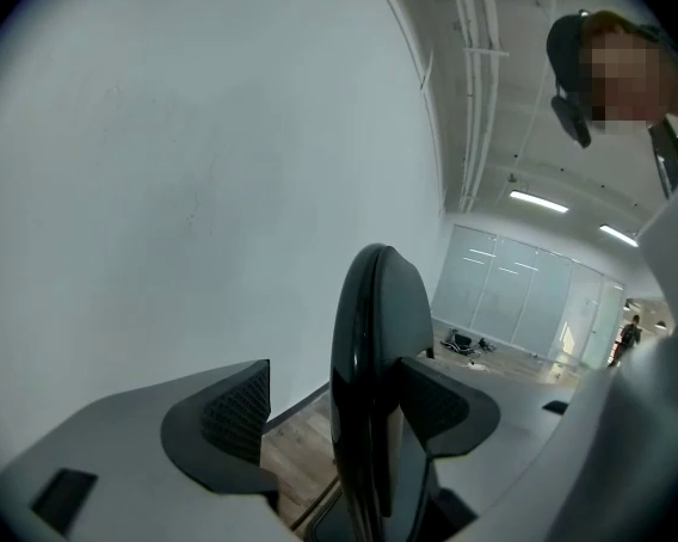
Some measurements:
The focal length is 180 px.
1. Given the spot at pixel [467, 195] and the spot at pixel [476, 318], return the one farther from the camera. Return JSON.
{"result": "spot at pixel [476, 318]"}
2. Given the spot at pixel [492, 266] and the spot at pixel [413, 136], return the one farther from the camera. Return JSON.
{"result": "spot at pixel [492, 266]"}
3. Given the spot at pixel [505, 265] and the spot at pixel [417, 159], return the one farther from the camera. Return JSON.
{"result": "spot at pixel [505, 265]"}
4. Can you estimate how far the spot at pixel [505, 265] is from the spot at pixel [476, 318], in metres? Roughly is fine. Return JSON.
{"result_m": 1.4}
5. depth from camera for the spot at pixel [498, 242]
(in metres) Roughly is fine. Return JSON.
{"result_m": 3.4}
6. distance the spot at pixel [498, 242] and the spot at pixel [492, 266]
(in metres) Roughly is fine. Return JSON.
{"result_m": 0.6}
